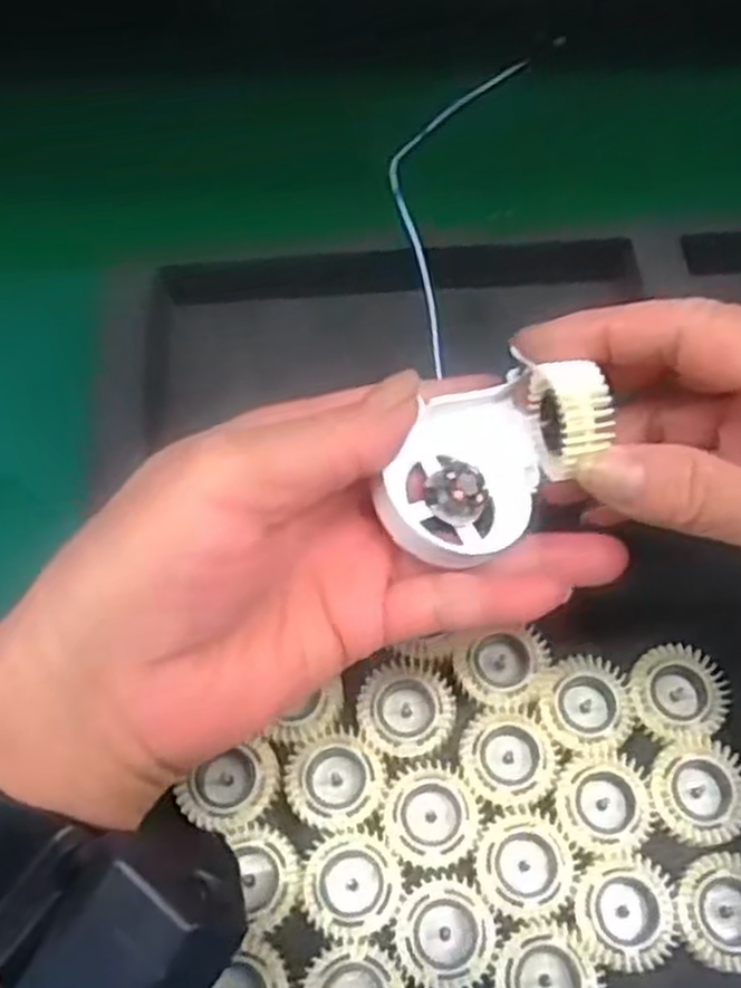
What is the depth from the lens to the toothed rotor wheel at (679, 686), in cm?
29.7
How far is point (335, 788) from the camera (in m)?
0.277
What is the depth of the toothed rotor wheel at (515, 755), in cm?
28.6
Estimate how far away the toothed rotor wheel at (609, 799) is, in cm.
27.8
